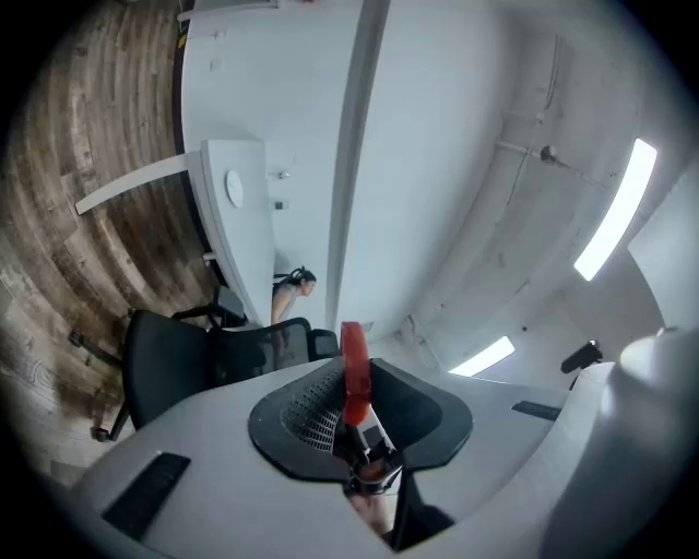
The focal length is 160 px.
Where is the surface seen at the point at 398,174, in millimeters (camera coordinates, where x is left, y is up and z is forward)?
(-383, 925, 1292)

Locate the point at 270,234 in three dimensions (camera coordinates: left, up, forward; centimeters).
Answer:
(72.4, 38.3, 130.3)

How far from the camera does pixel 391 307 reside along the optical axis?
9.053ft

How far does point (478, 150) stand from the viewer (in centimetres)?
123.5

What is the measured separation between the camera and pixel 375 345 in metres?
3.414

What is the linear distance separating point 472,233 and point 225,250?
2.391 metres

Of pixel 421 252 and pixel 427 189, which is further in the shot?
pixel 421 252

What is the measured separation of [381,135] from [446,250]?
1736mm

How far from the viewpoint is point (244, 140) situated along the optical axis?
538 millimetres

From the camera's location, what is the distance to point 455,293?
224.4 cm

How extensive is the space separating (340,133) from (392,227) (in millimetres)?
1015

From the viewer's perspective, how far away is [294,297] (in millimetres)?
1493

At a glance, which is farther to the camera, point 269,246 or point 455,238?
point 455,238

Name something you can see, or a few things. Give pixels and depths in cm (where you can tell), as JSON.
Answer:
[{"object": "plate", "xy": [234, 188], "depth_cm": 49.5}, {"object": "meat", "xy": [354, 366]}]

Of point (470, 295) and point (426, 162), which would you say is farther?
point (470, 295)

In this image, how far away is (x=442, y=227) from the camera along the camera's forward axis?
186.8 centimetres

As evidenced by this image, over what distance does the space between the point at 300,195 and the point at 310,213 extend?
0.622 ft

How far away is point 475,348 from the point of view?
6.513 feet
